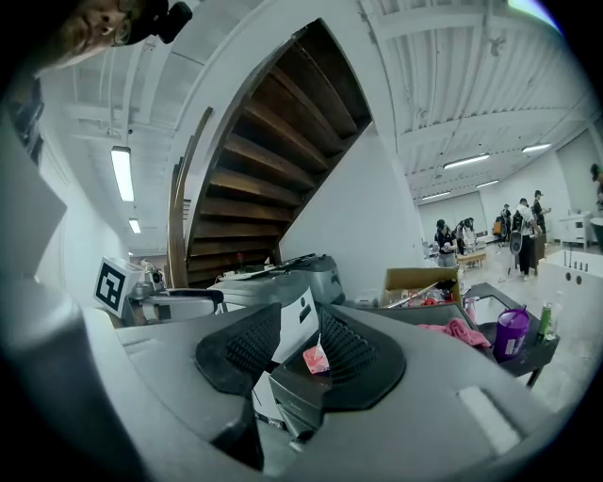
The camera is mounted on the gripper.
Along the camera's viewing axis, the detergent bag at [315, 360] is 0.32 metres out.
Measured from the camera, the spot at [252, 350] is 0.06 metres away.
The spot at [255, 263] and the spot at [187, 161] differ in depth, and the closer of them is the spot at [187, 161].
